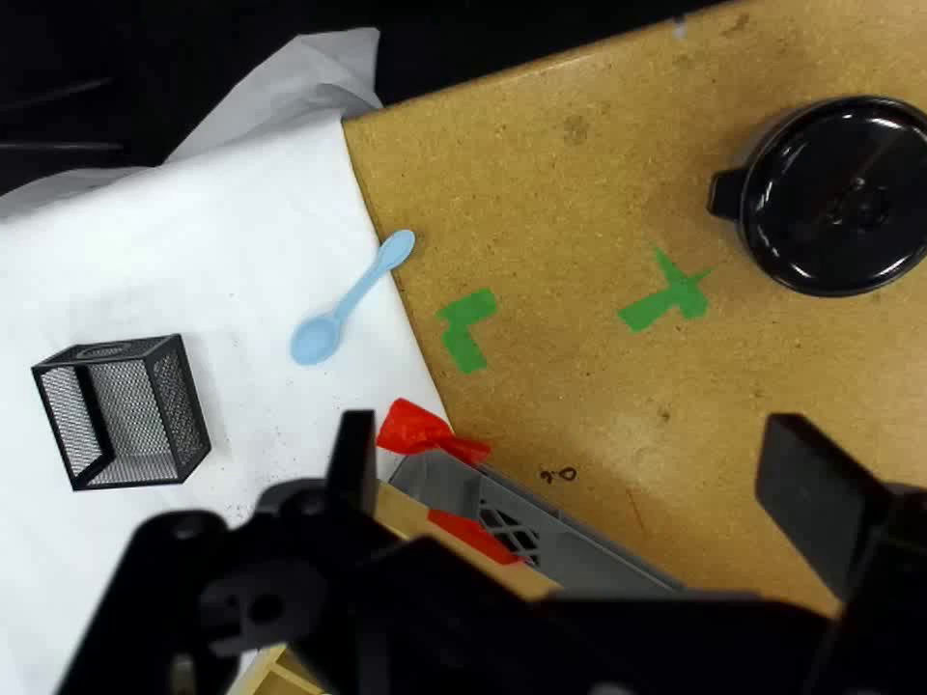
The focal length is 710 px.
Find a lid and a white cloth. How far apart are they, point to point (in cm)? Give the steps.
Lid: pixel (846, 174), depth ≈ 43.0 cm
White cloth: pixel (258, 212), depth ≈ 55.9 cm
Offset in the image plane ≈ 39.1 cm
Depth offset = 55.9 − 43.0 = 12.9 cm
Total distance = √(offset in the image plane² + depth offset²) = √(39.1² + 12.9²) = 41.2 cm
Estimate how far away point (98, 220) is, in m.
0.579
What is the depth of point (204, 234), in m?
0.571
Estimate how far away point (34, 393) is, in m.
0.640
